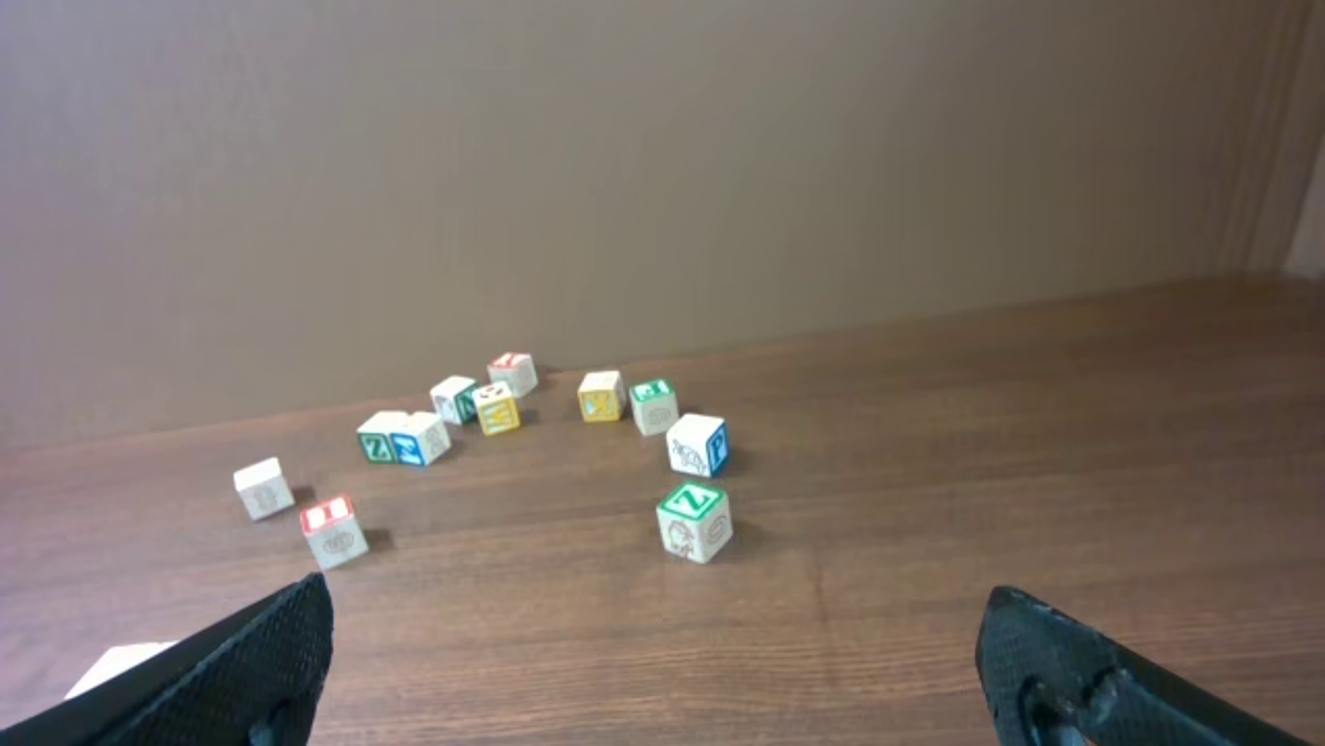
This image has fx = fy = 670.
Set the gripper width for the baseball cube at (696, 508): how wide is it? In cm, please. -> 4.1 cm.
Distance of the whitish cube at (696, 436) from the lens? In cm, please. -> 44.3 cm.
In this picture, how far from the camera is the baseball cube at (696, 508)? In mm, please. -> 371 mm.
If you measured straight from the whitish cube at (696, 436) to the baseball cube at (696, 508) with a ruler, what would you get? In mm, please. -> 79 mm.
